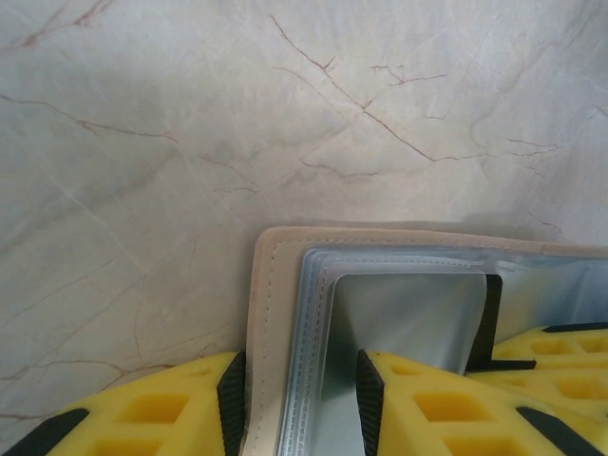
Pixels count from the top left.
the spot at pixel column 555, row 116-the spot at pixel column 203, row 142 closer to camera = spot at pixel column 203, row 142
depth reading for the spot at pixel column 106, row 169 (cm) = 6.9
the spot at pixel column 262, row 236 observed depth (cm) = 8.5
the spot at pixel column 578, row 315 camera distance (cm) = 16.7
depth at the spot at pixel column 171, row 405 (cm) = 6.9
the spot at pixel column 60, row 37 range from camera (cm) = 6.1
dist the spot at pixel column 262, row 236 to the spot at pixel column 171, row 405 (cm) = 3.8
